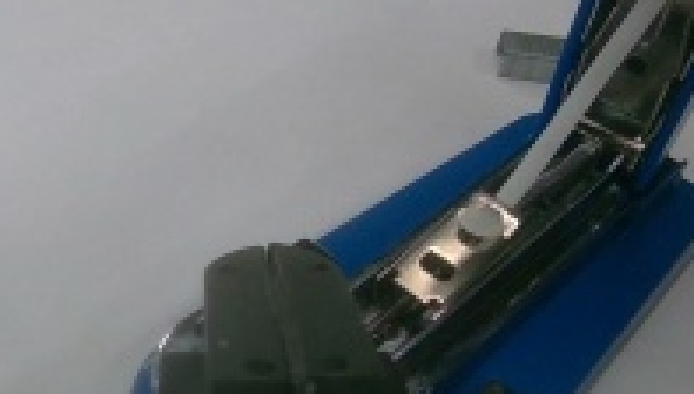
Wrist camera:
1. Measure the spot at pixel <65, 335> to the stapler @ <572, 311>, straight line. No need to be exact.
It comes to 10 centimeters.
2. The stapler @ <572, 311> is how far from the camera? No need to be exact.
It's about 15 centimeters away.
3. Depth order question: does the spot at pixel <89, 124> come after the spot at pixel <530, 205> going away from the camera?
yep
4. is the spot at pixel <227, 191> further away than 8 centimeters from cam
yep
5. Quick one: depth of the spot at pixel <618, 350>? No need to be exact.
The depth is 16 centimeters.
